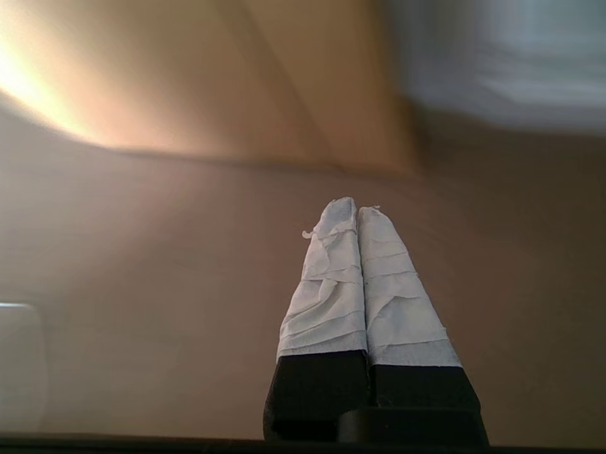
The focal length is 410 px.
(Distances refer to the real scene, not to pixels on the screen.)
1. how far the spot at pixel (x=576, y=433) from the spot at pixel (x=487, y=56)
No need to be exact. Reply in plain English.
distance from the spot at pixel (x=576, y=433) to the spot at pixel (x=487, y=56) is roughly 0.54 metres
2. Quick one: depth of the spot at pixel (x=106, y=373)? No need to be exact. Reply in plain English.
Seen from the camera, the spot at pixel (x=106, y=373) lies at a depth of 0.81 metres.
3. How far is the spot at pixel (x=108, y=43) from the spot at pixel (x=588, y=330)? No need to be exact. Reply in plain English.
Measured in 3D, the distance from the spot at pixel (x=108, y=43) to the spot at pixel (x=588, y=330) is 0.80 metres.
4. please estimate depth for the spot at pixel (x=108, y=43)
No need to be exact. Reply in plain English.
In camera coordinates, the spot at pixel (x=108, y=43) has a depth of 0.59 metres.
